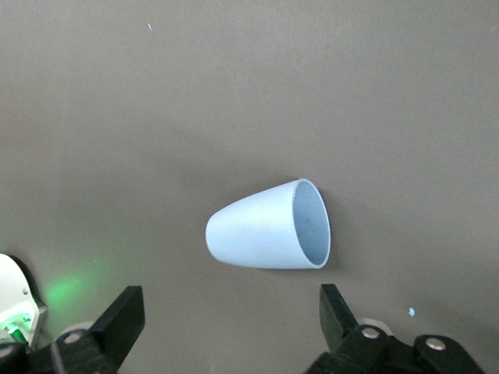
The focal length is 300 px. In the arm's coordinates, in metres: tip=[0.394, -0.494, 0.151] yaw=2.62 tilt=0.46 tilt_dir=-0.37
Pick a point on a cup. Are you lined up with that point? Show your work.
Cup: pixel (269, 226)
Spot straight below the gripper: (286, 253)
Error right in the picture ≈ -0.013 m
Error up in the picture ≈ 0.021 m
Picture right, in the arm's axes = (cos(yaw), sin(yaw)) = (cos(2.62), sin(2.62)) = (-0.867, 0.498)
Picture up, in the arm's axes = (-sin(yaw), cos(yaw)) = (-0.498, -0.867)
Move = error right × picture right + error up × picture up = -0.013 × (-0.867, 0.498) + 0.021 × (-0.498, -0.867) = (0.001, -0.025) m
Goal = tip + move = (0.394, -0.494) + (0.001, -0.025) = (0.395, -0.519) m
Distance to move = √(0.001² + (-0.025)²) = 0.025 m
Lined up (within 0.02 m)? 0.025 ≥ 0.02, so no
